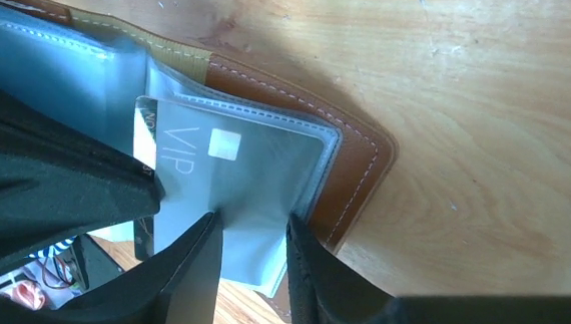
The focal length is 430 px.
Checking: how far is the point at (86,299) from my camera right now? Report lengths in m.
0.074 m
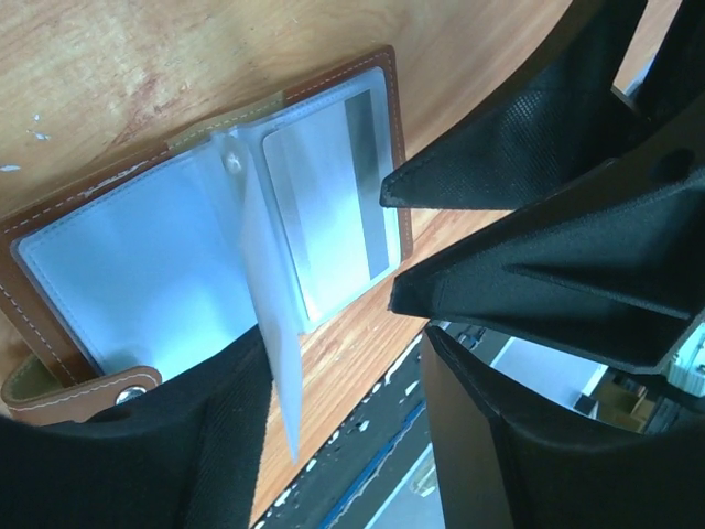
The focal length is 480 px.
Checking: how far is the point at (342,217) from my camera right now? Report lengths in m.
0.193 m
